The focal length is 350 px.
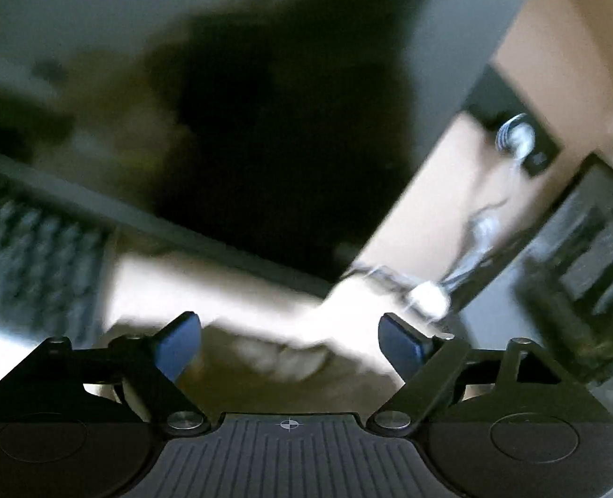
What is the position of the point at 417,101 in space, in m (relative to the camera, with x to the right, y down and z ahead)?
(0.074, -0.097, 0.210)

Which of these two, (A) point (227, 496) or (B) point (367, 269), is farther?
(B) point (367, 269)

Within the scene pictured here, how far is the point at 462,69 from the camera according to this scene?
0.200 metres

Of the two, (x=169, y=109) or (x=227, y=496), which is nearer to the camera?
(x=227, y=496)

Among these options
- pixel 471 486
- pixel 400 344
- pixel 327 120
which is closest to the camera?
pixel 471 486

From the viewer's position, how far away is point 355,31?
0.583 feet

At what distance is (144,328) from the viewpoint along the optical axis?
0.900 feet

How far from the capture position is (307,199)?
0.767ft

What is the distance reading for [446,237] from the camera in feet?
1.793

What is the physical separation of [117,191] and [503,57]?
1.567 feet

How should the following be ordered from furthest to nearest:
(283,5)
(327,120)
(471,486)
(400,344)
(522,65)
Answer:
1. (522,65)
2. (327,120)
3. (283,5)
4. (400,344)
5. (471,486)

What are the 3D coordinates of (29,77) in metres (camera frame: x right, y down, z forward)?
(-0.168, -0.104, 0.144)

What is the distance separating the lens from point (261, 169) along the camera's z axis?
21.5cm

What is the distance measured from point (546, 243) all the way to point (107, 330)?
57.2 cm

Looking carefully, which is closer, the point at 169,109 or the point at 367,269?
the point at 169,109

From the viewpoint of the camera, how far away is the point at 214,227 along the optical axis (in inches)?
9.15

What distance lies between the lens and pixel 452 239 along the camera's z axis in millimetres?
550

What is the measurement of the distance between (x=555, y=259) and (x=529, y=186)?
138 mm

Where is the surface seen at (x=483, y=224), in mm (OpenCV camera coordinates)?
(282, -38, 508)

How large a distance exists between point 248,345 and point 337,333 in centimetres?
12.6

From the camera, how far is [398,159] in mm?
230

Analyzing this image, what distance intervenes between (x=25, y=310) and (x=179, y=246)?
0.128m

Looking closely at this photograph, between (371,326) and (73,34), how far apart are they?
448 millimetres
